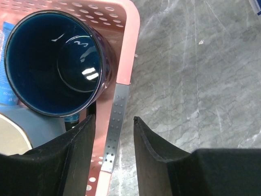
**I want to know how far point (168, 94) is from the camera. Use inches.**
8.7 in

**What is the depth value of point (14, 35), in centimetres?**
13.7 cm

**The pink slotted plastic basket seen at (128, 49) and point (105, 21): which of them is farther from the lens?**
Point (105, 21)

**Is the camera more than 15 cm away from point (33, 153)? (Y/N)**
N

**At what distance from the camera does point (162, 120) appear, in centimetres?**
22.7 cm

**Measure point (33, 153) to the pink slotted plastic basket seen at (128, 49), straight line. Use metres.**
0.097 m

